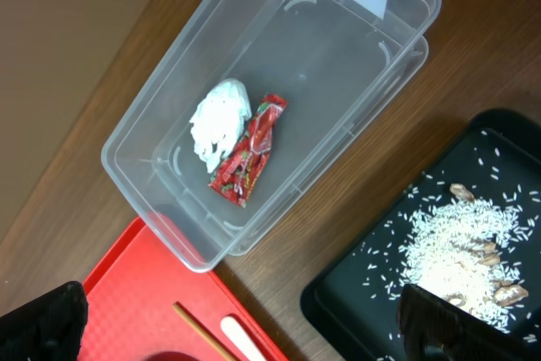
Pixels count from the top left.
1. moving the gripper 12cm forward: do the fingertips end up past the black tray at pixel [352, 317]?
nope
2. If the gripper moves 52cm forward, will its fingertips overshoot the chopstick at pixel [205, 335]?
yep
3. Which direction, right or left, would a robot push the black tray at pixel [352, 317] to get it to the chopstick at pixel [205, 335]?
left
